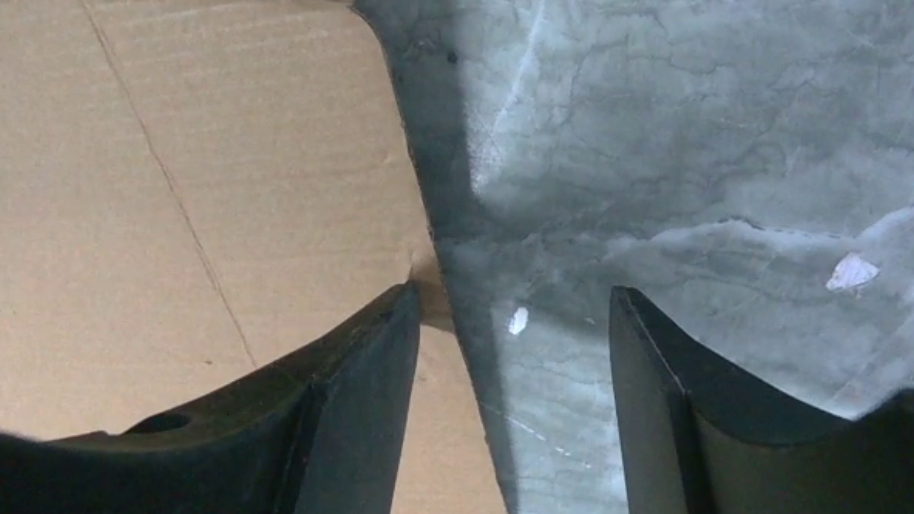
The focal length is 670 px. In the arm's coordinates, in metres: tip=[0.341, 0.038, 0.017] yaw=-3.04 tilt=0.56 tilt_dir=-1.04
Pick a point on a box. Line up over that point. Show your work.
Box: pixel (150, 210)
Where the gripper would land: (527, 281)
Error right in the picture ≈ -0.090 m
Error up in the picture ≈ 0.014 m
Picture right, in the arm's axes = (cos(yaw), sin(yaw)) = (cos(-3.04), sin(-3.04)) = (-0.995, -0.101)
Picture up, in the arm's axes = (-sin(yaw), cos(yaw)) = (0.101, -0.995)
Move = error right × picture right + error up × picture up = -0.090 × (-0.995, -0.101) + 0.014 × (0.101, -0.995) = (0.091, -0.005) m
New position = tip + move = (0.341, 0.038) + (0.091, -0.005) = (0.432, 0.033) m
Distance to move = √(0.091² + (-0.005)²) = 0.091 m
Lined up before moving (within 0.02 m)? 0.091 ≥ 0.02, so no
